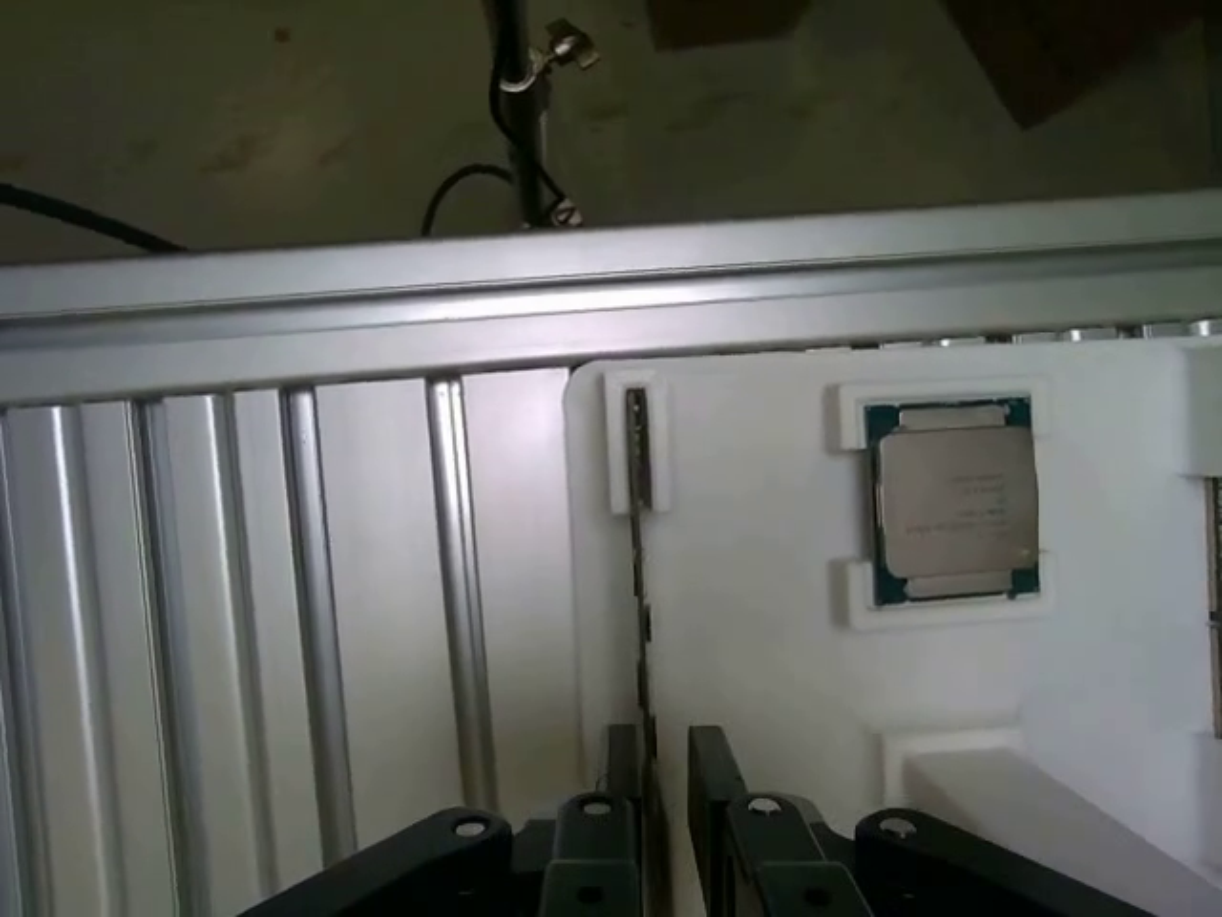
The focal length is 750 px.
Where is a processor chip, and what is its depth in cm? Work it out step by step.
Pixel: (951, 467)
Opposite edges: (949, 404), (959, 596)
Span in the image = √((959 - 949)² + (596 - 404)²) = 192 px
True span ≈ 5.1 cm
Depth = focal length × true span / span in the image = 750 × 5.1 / 192 = 19.9 cm
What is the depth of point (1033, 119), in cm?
109.0
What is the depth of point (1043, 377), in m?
0.20
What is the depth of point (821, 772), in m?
0.20
